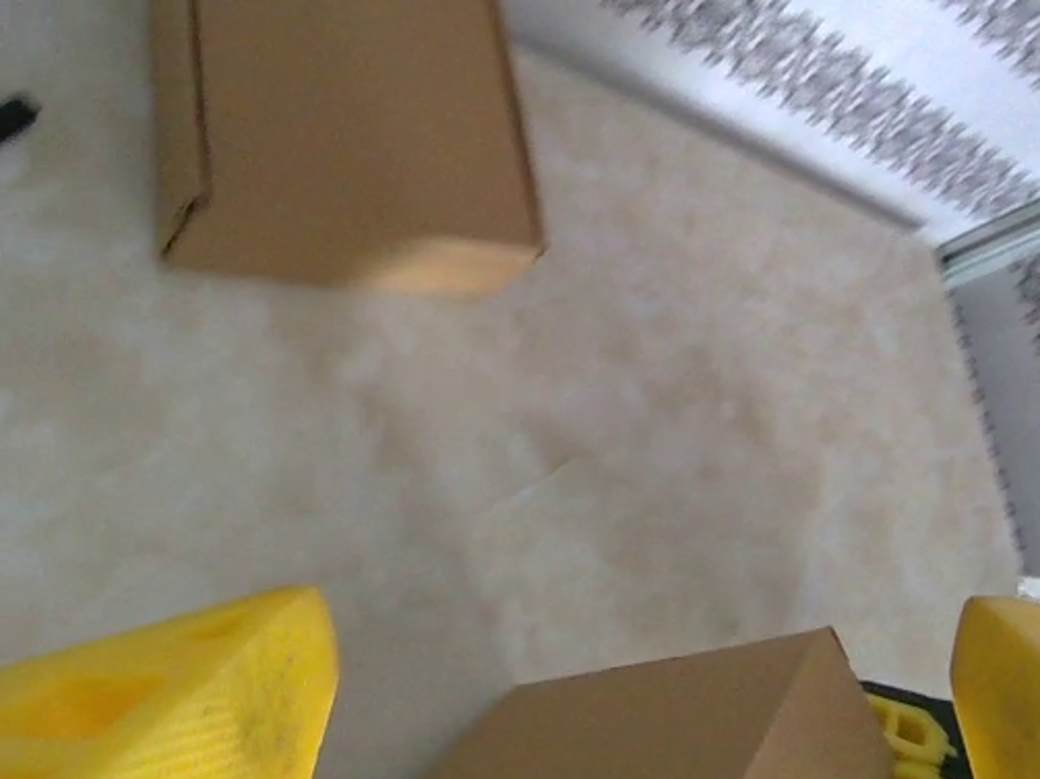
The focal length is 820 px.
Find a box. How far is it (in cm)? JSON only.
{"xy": [342, 143], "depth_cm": 32.5}
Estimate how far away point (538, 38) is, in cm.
52.7
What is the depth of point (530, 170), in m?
0.389
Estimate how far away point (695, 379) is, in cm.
49.7
